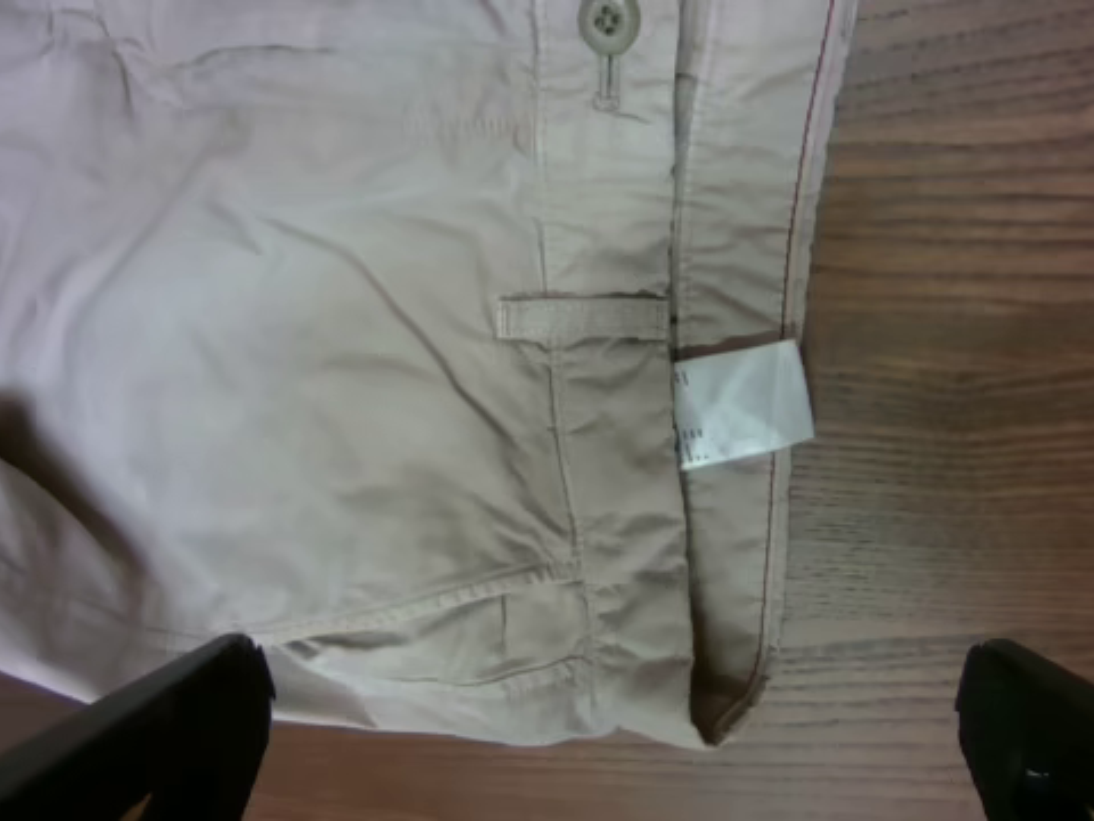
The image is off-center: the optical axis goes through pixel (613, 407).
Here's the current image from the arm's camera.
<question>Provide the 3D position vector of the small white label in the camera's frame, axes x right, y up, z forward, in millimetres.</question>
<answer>(43, -1, 245)</answer>
